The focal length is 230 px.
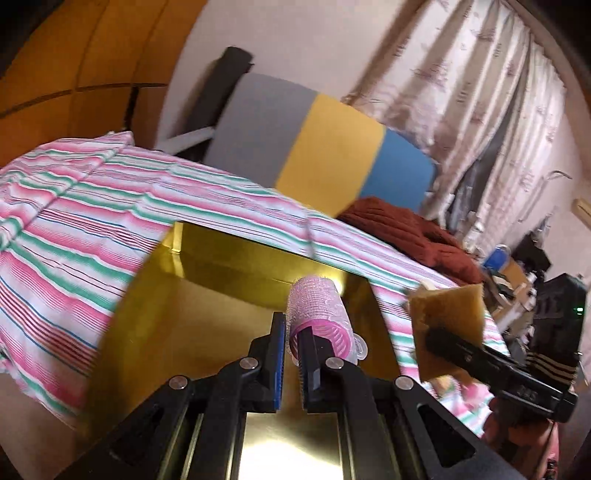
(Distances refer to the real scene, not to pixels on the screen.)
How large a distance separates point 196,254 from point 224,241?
44 millimetres

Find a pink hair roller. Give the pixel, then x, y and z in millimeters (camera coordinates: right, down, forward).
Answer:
(317, 314), at (14, 30, 118)

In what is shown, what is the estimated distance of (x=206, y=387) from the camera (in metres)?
0.068

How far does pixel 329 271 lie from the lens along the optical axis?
30.1cm

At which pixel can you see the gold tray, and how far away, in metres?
(207,317), 0.224 metres

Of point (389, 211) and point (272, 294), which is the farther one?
point (389, 211)

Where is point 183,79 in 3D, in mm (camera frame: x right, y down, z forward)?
(-642, -1068, 930)

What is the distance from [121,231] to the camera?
25.2 centimetres

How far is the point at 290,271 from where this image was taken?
11.56 inches

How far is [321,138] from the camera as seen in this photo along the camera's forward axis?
923 mm

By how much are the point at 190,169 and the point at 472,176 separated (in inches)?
64.76

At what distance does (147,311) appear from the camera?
0.193 metres

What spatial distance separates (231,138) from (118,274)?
911mm

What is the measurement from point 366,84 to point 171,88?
3.751 feet

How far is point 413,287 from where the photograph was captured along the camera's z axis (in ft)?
1.585

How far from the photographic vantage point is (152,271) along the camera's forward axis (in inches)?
7.96

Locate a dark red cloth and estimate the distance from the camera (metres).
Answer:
[410,232], 0.585 metres

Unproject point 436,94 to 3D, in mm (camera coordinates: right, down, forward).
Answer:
(790, -885, 792)

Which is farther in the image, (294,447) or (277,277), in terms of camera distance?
(277,277)

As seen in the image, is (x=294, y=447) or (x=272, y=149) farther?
(x=272, y=149)
